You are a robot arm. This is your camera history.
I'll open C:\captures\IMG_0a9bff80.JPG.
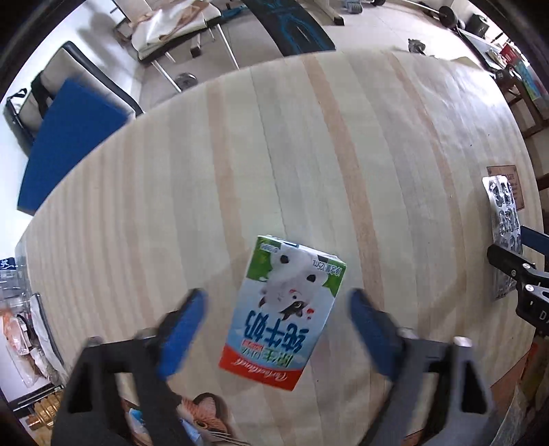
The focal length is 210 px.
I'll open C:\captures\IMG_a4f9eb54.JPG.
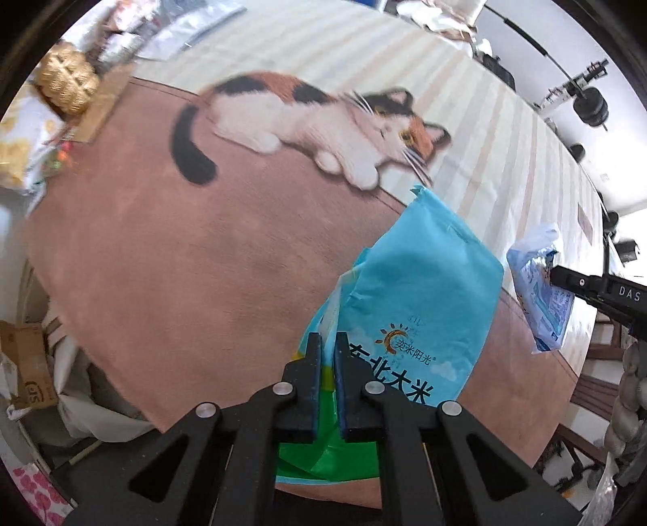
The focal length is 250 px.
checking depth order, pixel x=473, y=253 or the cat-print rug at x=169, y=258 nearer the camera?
Pixel x=473, y=253.

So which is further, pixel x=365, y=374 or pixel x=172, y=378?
Pixel x=172, y=378.

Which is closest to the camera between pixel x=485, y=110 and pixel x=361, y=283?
Pixel x=361, y=283.

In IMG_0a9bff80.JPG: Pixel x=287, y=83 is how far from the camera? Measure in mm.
Approx. 141 mm.

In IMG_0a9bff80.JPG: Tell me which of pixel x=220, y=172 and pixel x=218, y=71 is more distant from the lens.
Pixel x=218, y=71.

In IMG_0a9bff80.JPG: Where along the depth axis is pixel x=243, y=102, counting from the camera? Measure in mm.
Approx. 145 mm.

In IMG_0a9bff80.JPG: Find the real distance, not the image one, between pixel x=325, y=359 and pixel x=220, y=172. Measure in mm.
Approx. 157 mm.

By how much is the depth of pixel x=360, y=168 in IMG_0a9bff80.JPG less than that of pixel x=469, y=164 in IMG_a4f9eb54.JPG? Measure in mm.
109 mm.

